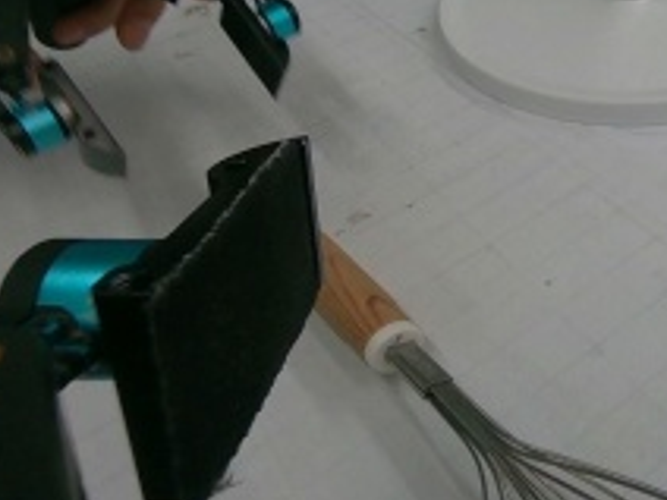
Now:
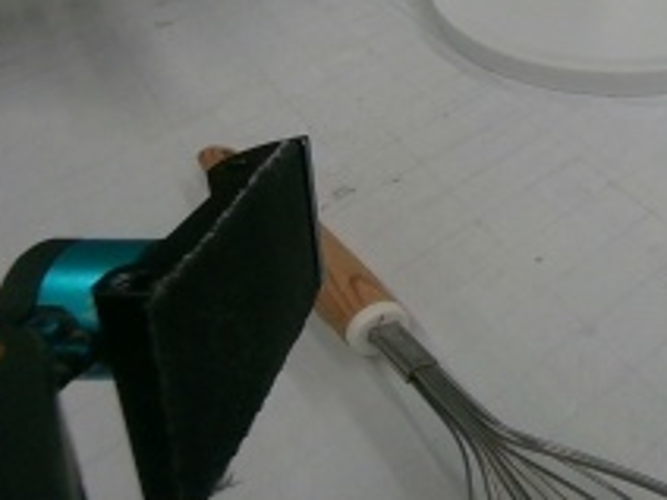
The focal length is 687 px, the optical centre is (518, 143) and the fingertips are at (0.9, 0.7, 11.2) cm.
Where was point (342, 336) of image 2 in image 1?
[360, 354]
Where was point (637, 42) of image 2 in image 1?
[641, 74]
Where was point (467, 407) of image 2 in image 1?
[482, 422]
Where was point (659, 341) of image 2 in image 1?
[665, 360]
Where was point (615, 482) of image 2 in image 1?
[625, 492]
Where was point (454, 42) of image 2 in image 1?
[465, 74]
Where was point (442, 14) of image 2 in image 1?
[453, 47]
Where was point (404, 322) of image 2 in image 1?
[419, 341]
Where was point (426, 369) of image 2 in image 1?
[442, 386]
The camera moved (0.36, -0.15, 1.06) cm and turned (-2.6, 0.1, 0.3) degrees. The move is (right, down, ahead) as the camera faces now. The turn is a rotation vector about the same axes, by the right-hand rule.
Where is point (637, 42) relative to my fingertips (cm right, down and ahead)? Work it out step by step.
Same point in image 1: (641, 74)
Lens distortion: small
Corrected for the turn = (641, 74) rotated by (2.6, -0.1, -0.3) degrees = (640, 42)
Disparity in x = 640 − 637 = 3 px, too small to triangulate
Estimated depth ≈ 29.9 cm
Right of the camera = (x − centre x) × depth / focal length = (637 − 518) × 29.9 / 687 = 5.2 cm
Down from the camera = (y − centre y) × depth / focal length = (42 − 143) × 29.9 / 687 = -4.4 cm
From the fingertips = (right, down, depth) − fingertips = (5.2, -4.4, 29.9) − (0.9, 0.7, 11.2) = (4.3, -5.1, 18.7) cm
Would the fingertips close on that exact spot? no
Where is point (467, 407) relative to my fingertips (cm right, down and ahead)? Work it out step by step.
Same point in image 1: (482, 422)
Lens distortion: small
Corrected for the turn = (482, 422) rotated by (2.6, -0.1, -0.3) degrees = (483, 387)
Disparity in y = 387 − 407 = -20 px
Pixels from centre = 387 − 143 = 244 px
Depth = (focal length × move down − pixels from centre × move ahead) / disparity = (687 × (-0.15) − 244 × 1.06) / (-20) = (-103.05 − 258.64) / (-20) = -361.69 / (-20) = 18.1 cm
Right of the camera = (x − centre x) × depth / focal length = (467 − 518) × 18.1 / 687 = -1.3 cm
Down from the camera = (y − centre y) × depth / focal length = (407 − 143) × 18.1 / 687 = 7.0 cm
From the fingertips = (right, down, depth) − fingertips = (-1.3, 7.0, 18.1) − (0.9, 0.7, 11.2) = (-2.2, 6.3, 6.9) cm
Would the fingertips close on that exact spot? no
